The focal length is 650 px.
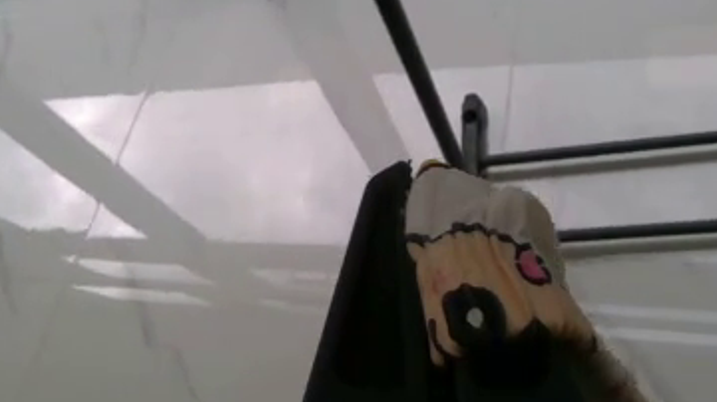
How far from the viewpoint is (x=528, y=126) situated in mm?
1062

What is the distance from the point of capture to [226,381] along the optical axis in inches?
39.79

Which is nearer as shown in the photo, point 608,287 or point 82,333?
point 608,287

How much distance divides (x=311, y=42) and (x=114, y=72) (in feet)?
1.619

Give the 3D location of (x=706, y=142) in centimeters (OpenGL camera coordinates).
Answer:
(50.2, 8.4, -93.3)

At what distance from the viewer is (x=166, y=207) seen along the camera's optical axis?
123.3 centimetres

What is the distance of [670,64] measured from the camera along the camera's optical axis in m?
1.031

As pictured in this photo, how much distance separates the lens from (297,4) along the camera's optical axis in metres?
1.392

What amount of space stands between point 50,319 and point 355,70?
0.732 meters

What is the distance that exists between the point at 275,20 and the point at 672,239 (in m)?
0.900

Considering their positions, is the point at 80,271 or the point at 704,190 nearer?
the point at 704,190

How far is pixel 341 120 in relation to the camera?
119.9 cm

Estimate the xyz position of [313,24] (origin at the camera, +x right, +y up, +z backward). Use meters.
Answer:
(-0.093, 0.365, -1.345)

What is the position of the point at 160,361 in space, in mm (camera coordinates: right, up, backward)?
(-327, -265, -1065)

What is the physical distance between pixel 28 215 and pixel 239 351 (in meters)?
0.622

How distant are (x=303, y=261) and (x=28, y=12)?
3.919ft

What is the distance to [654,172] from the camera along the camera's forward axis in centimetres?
95.5

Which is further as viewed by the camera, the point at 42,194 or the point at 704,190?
the point at 42,194

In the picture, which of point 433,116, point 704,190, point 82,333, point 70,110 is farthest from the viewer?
point 70,110

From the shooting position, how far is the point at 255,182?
1193 millimetres

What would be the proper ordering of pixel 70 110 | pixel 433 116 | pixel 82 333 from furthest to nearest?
1. pixel 70 110
2. pixel 82 333
3. pixel 433 116

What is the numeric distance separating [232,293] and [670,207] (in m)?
0.694

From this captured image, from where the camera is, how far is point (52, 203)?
1.337 m
